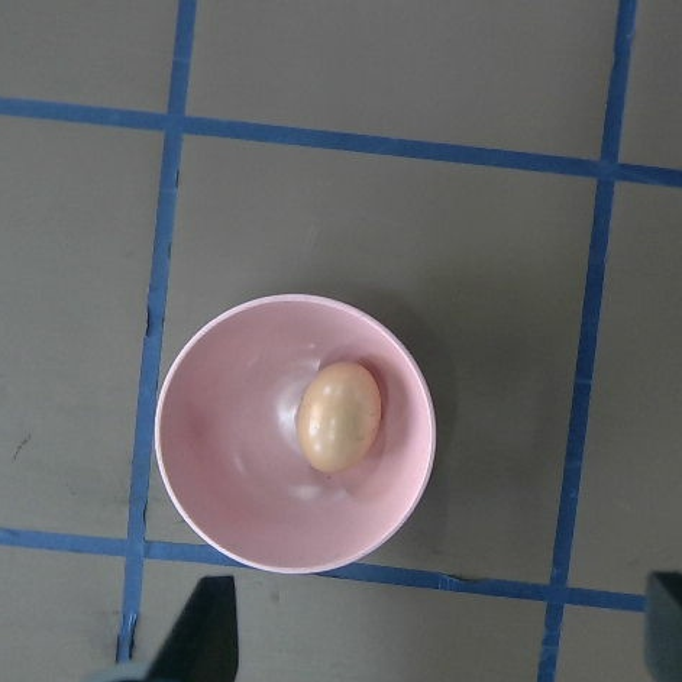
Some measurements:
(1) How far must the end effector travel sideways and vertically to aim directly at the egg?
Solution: left by 3.5 cm; up by 1.1 cm
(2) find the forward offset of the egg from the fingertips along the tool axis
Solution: 17.8 cm
